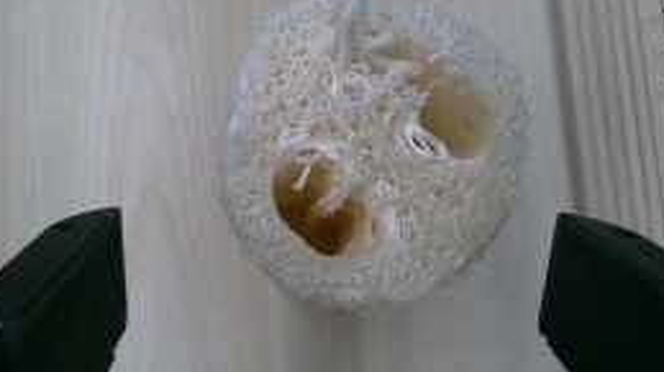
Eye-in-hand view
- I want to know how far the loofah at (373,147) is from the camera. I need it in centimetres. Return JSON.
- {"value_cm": 10.6}
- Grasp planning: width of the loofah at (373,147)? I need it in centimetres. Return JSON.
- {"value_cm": 5.6}
